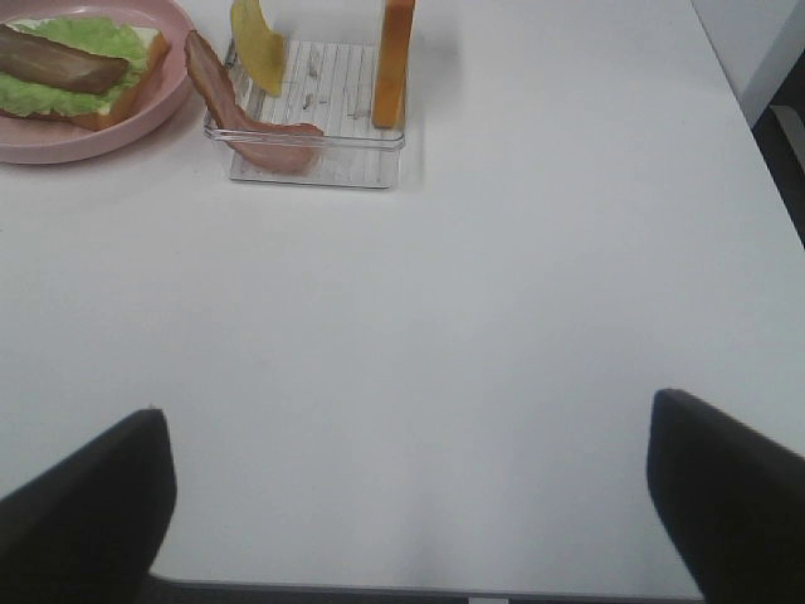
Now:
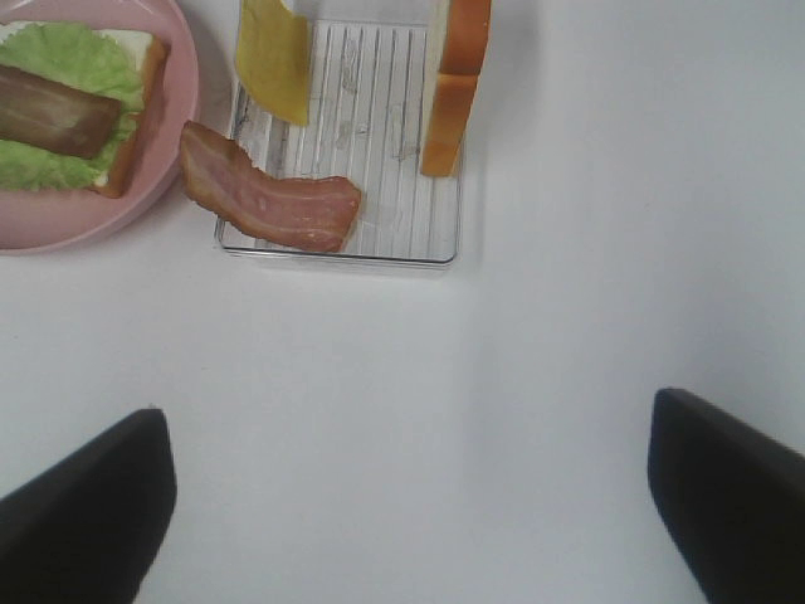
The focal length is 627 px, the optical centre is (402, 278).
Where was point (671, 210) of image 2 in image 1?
[570, 153]
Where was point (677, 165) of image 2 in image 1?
[571, 127]
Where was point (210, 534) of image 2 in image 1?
[173, 381]
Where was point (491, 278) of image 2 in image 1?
[432, 194]
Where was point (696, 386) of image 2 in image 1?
[607, 265]
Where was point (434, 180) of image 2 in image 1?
[382, 132]
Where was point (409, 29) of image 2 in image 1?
[361, 47]
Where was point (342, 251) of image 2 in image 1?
[306, 175]
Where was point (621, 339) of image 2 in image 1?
[542, 233]
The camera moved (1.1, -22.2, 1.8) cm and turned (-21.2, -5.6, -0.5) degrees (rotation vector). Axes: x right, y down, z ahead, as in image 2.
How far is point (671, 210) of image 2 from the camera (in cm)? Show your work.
Same point in image 1: (570, 153)
Lens distortion: small
With the camera's turn undone = (570, 153) rotated by (21.2, 5.6, 0.5) degrees = (675, -129)
Parallax in y = -129 - 210 = -339 px
Pixels from centre = -129 - 278 = -407 px
Depth = (focal length * move down - pixels from centre * move ahead) / parallax = (627 * (-22.2) - (-407) * 1.8) / (-339) = (-13919.4 - (-732.6)) / (-339) = -13186.8 / (-339) = 38.9 cm
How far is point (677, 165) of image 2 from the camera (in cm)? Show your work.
Same point in image 1: (571, 127)
Lens distortion: small
With the camera's turn undone = (571, 127) rotated by (21.2, 5.6, 0.5) degrees = (681, -167)
Parallax in y = -167 - 165 = -332 px
Pixels from centre = -167 - 278 = -445 px
Depth = (focal length * move down - pixels from centre * move ahead) / parallax = (627 * (-22.2) - (-445) * 1.8) / (-332) = (-13919.4 - (-801)) / (-332) = -13118.4 / (-332) = 39.5 cm
